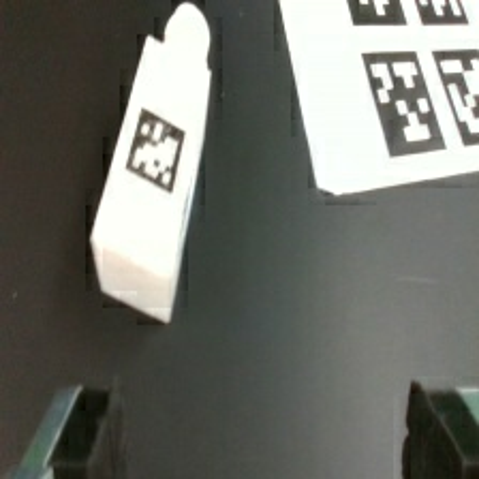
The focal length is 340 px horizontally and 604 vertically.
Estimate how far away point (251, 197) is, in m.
0.186
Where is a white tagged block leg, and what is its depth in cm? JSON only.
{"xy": [140, 227], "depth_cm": 13.5}
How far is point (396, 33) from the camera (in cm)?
25.1
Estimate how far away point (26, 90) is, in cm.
17.5
